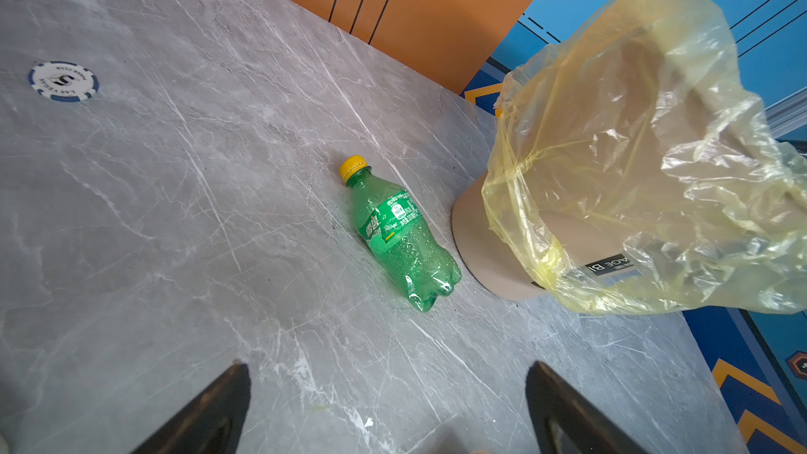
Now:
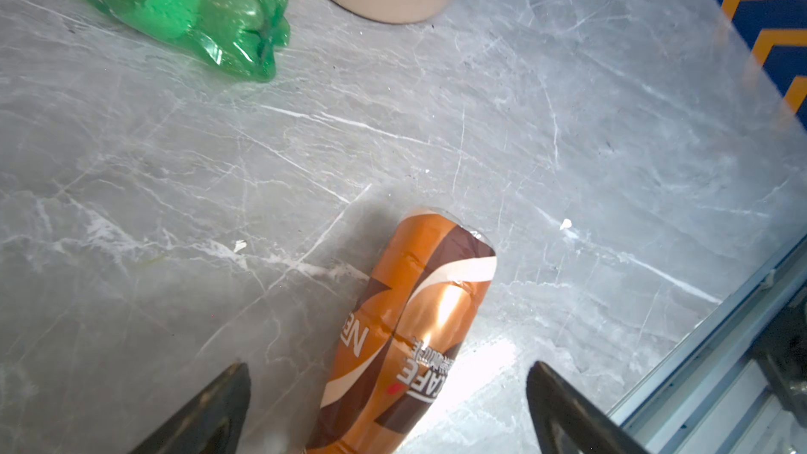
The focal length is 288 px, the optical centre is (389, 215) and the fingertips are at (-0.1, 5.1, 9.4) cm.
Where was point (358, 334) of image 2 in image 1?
out of view
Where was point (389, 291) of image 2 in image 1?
out of view
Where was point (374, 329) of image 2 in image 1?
out of view
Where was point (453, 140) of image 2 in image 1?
[515, 403]
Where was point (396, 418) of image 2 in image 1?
out of view
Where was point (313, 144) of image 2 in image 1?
[430, 362]
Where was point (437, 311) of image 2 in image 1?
out of view
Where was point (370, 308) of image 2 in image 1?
out of view
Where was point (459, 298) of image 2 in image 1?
out of view
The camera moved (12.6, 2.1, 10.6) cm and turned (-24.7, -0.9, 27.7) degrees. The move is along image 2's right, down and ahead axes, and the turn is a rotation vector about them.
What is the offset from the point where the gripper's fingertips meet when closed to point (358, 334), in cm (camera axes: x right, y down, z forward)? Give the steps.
In image 1: out of view, so can't triangulate
Depth by eye ~ 13.1 cm
Right of the camera ~ -1.4 cm
Down from the camera ~ 5.1 cm
Offset = (right, down, depth) - fingertips = (-1.4, 5.1, 13.1) - (-0.1, 5.1, 9.4) = (-1.3, 0.0, 3.7) cm
Is that point where the fingertips would close? no
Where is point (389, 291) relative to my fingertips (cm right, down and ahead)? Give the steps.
In image 1: out of view, so can't triangulate
Depth by eye ~ 13.3 cm
Right of the camera ~ 0.0 cm
Down from the camera ~ 3.3 cm
Offset = (right, down, depth) - fingertips = (0.0, 3.3, 13.3) - (-0.1, 5.1, 9.4) = (0.1, -1.8, 3.9) cm
Is that point where the fingertips would close? no
